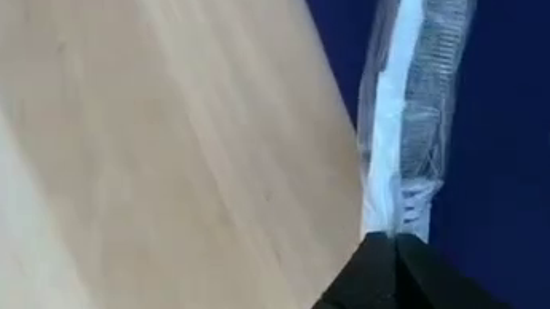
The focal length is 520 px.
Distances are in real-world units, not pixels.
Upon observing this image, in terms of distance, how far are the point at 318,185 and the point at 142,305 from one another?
0.061 m

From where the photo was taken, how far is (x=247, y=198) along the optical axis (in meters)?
0.132

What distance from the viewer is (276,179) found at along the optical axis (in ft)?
0.424

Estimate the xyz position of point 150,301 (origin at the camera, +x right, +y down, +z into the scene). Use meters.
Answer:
(-0.033, 0.040, 0.146)

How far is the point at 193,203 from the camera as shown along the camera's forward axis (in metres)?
0.136

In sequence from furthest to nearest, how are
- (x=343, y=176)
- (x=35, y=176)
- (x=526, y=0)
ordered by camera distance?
(x=35, y=176), (x=343, y=176), (x=526, y=0)

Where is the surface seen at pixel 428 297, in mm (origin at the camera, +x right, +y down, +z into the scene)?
(23, 21, 74)

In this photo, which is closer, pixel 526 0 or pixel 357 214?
pixel 526 0

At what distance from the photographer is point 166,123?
133 mm

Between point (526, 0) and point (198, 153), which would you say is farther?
point (198, 153)

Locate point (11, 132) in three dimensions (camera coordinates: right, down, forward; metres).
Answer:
(-0.068, -0.006, 0.144)

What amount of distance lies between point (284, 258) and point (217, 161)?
0.030 metres

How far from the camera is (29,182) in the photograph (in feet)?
0.480

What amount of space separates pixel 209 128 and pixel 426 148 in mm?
53

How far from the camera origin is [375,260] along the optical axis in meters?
0.088

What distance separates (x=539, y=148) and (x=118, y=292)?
0.116m

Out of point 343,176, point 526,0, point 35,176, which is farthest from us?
point 35,176

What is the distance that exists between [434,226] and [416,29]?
0.047m

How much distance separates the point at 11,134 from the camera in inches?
5.68

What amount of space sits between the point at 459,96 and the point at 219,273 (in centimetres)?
7.6

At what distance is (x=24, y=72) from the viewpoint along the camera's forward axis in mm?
139

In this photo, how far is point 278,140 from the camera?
0.417 feet
